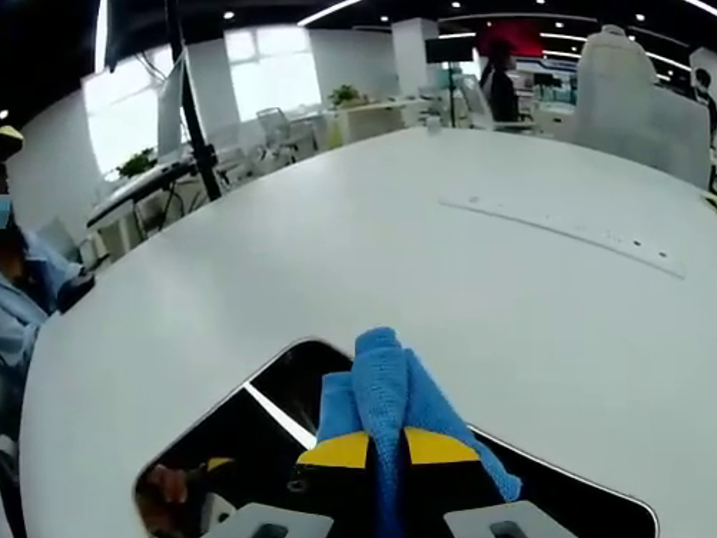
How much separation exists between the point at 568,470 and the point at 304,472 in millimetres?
114

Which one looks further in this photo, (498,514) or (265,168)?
(265,168)

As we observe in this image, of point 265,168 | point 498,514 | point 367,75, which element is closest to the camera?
point 498,514

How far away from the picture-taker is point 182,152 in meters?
0.55

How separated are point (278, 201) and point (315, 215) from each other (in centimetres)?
12.6

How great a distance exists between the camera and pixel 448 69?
299.3cm

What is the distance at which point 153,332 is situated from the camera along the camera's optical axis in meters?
0.23

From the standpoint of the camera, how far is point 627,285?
173mm

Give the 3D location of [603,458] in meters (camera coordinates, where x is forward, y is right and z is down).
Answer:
(0.084, 0.113, 0.085)

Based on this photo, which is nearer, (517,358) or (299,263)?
(517,358)

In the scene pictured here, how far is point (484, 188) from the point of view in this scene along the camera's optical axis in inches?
14.75

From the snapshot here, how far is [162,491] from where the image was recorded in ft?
0.33

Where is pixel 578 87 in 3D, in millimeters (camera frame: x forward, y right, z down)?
(576, 611, -543)

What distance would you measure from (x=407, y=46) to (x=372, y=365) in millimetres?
6496

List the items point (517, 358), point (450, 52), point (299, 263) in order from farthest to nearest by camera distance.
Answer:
point (450, 52)
point (299, 263)
point (517, 358)

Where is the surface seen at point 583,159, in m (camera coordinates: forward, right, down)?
(0.500, 0.485, -0.257)

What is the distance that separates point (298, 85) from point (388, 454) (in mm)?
5717

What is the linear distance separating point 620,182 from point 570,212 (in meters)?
0.25

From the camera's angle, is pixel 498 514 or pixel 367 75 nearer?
pixel 498 514

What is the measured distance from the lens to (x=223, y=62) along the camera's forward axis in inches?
144.94

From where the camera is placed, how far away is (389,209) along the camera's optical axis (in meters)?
0.35

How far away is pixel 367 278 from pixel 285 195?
30.4 centimetres

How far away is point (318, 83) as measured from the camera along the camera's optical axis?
4.79 meters
